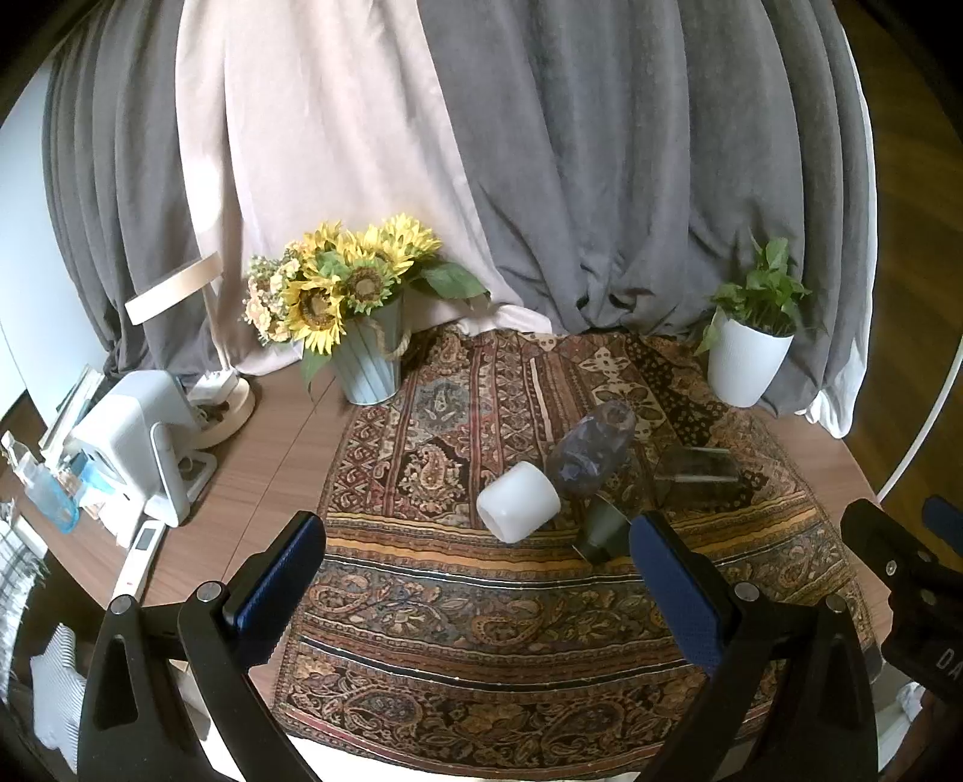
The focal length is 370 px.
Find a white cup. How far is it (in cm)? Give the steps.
Pixel: (516, 503)
Endpoints: (487, 526), (548, 479)
Size in the image = √((548 - 487)² + (526 - 479)²) = 77 px
Actual size ≈ 7.4 cm
Distance from the camera = focal length × actual size / size in the image = 370 × 7.4 / 77 = 35.6 cm
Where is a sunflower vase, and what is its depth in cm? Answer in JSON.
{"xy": [369, 378], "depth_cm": 53.0}
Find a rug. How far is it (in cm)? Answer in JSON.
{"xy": [443, 647], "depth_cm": 28.0}
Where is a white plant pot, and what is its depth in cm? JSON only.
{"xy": [747, 357], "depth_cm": 43.7}
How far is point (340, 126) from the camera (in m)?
0.400
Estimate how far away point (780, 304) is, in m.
0.362
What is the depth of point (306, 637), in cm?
28.1
